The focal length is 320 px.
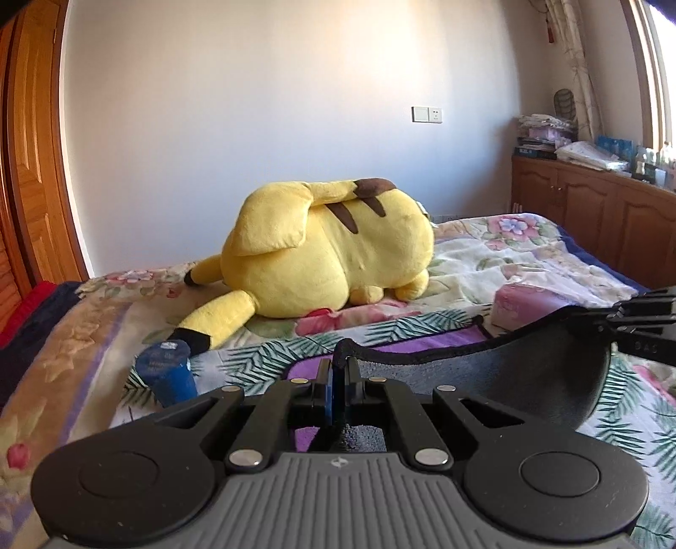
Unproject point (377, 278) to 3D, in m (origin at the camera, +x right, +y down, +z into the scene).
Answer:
(0.063, -0.025, 0.553)

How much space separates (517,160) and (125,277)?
198.0 centimetres

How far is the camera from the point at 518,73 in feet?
4.403

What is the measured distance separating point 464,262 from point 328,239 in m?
0.379

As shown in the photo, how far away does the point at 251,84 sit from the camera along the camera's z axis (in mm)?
1192

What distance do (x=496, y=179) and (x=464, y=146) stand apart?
0.990 ft

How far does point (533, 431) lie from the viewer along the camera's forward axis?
0.063 m

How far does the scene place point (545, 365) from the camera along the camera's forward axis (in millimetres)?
201

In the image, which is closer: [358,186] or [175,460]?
[175,460]

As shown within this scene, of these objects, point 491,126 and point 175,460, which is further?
point 491,126

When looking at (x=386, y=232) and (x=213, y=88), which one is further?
(x=213, y=88)

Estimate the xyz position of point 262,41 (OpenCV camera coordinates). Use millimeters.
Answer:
(-372, -1193, 1100)

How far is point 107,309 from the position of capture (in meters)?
0.520

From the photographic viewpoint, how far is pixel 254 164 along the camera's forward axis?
137.0 centimetres

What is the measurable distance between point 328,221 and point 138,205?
1310 millimetres

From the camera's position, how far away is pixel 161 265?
147.4cm

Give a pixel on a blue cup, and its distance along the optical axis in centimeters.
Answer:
[167,374], 28.7 centimeters

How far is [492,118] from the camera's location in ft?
4.789

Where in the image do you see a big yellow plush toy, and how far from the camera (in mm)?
(329, 249), 521 mm
